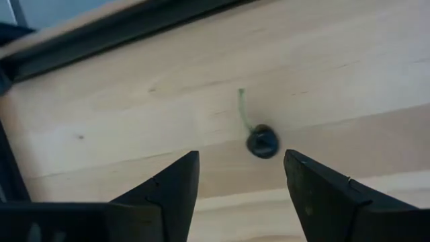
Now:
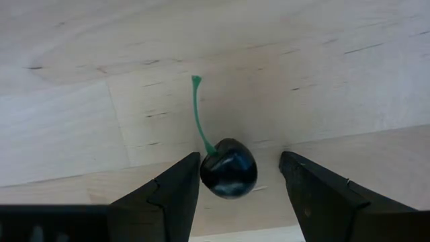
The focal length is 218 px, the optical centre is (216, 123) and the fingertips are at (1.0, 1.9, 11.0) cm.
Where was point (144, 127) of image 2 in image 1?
[210, 121]
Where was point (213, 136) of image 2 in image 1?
[254, 121]
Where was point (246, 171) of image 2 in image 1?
[273, 144]
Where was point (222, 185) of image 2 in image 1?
[258, 150]
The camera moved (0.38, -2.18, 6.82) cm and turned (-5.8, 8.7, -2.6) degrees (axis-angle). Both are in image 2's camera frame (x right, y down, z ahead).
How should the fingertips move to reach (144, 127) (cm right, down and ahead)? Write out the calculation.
Same point in image 1: (210, 121)
Lens distortion: small
With the camera's turn undone = (210, 121) rotated by (5.8, -8.7, 2.6) degrees = (177, 98)
Parallax in x = 177 - 144 = 33 px
Pixels from centre = 177 - 216 = -39 px
Depth = (focal length · move right - pixels from centre · move ahead) / parallax = (218 · 0.38 - (-39) · 6.82) / 33 = (82.84 - (-265.98)) / 33 = 348.82 / 33 = 10.6 cm
Right of the camera = (x - centre x) · depth / focal length = (144 - 216) · 10.6 / 218 = -3.5 cm
Down from the camera = (y - centre y) · depth / focal length = (127 - 123) · 10.6 / 218 = 0.2 cm
Offset = (right, down, depth) - fingertips = (-3.5, 0.2, 10.6) - (1.0, 1.9, 11.0) = (-4.5, -1.7, -0.4) cm
Would closing now pinch that exact spot? maybe
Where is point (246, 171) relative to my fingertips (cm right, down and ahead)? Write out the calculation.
Same point in image 1: (273, 144)
Lens distortion: small
With the camera's turn undone = (273, 144) rotated by (5.8, -8.7, 2.6) degrees = (238, 123)
Parallax in y = 123 - 171 = -48 px
Pixels from centre = 123 - 123 = 0 px
Depth = (focal length · move down - pixels from centre · move ahead) / parallax = (218 · (-2.18) - 0 · 6.82) / (-48) = (-475.24 - 0) / (-48) = -475.24 / (-48) = 9.9 cm
Right of the camera = (x - centre x) · depth / focal length = (246 - 216) · 9.9 / 218 = 1.4 cm
Down from the camera = (y - centre y) · depth / focal length = (171 - 123) · 9.9 / 218 = 2.2 cm
Offset = (right, down, depth) - fingertips = (1.4, 2.2, 9.9) - (1.0, 1.9, 11.0) = (0.4, 0.3, -1.1) cm
Would closing now pinch that exact spot? yes
